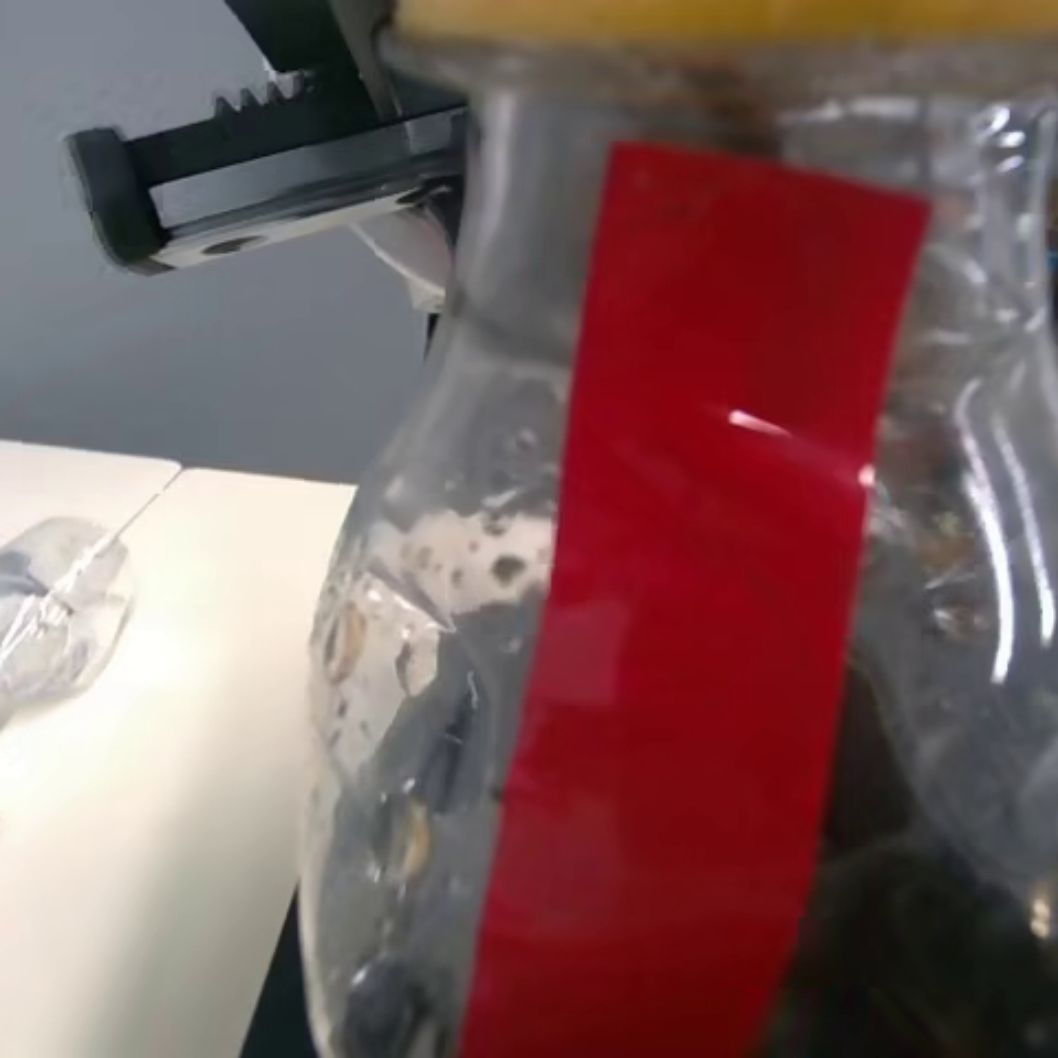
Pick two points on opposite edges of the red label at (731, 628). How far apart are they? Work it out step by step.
Real size: about 2.3 cm
Endpoints: (549, 597), (845, 648)
Apparent size = sqrt((845 - 549)^2 + (648 - 597)^2) = 300 px
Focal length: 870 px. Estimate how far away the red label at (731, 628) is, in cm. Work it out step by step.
Distance = focal length * real size / apparent size = 870 * 2.3 / 300 = 6.7 cm
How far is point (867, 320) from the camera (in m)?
0.067
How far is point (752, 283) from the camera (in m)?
0.067
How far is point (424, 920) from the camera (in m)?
0.070
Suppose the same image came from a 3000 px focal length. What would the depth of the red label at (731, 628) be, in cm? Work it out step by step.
Distance = focal length * real size / apparent size = 3000 * 2.3 / 300 = 23.0 cm
